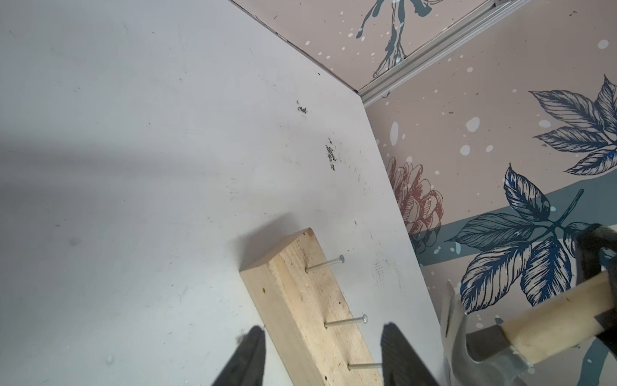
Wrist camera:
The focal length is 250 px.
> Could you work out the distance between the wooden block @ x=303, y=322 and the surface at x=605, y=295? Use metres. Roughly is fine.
0.21 metres
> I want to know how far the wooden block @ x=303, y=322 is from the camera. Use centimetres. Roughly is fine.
22 centimetres
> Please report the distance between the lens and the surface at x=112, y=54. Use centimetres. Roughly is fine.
22 centimetres
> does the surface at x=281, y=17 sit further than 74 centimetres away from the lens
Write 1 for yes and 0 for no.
0
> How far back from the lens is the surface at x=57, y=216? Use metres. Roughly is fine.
0.16 metres
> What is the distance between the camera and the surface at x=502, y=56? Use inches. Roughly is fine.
23 inches
